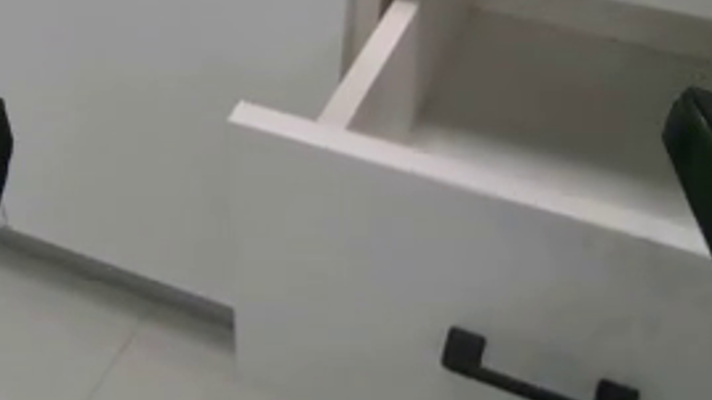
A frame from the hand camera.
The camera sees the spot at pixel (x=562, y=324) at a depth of forty-four centimetres.
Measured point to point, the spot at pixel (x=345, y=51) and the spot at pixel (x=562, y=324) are twenty-seven centimetres apart.
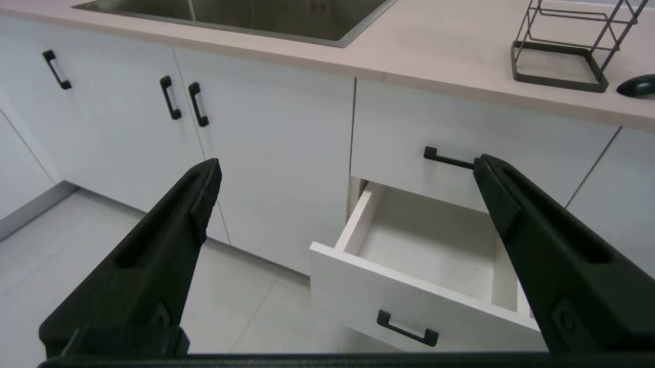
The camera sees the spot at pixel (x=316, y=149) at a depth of sixty-seven centimetres.
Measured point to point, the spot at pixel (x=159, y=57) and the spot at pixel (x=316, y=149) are thirty-eight centimetres apart.
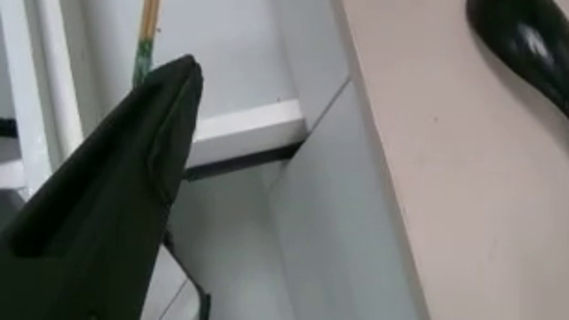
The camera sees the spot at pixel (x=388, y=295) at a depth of thirty-three centimetres.
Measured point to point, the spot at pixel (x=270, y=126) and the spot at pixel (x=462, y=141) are twenty-nine centimetres apart.
